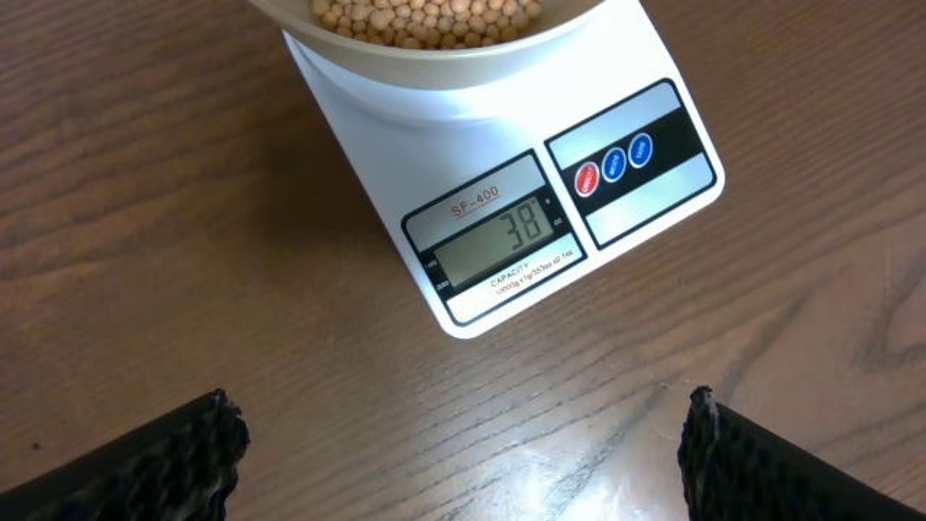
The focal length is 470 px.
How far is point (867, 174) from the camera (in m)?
0.234
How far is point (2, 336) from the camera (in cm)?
20.7
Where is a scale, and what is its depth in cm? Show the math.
Position in the image: (528, 171)
Edges: (368, 193), (657, 36)
Span in pixels = √((657 − 368)² + (193 − 36)²) = 329 px
Real span ≈ 15.2 cm
Distance = focal length × real span / span in pixels = 470 × 15.2 / 329 = 21.7 cm
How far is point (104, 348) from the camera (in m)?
0.210
